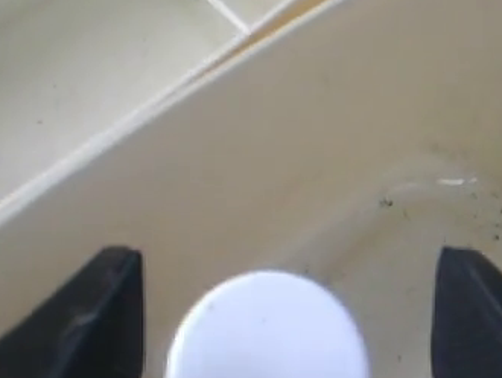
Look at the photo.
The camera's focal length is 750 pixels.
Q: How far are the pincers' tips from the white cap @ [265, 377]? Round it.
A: My estimate: 3 centimeters.
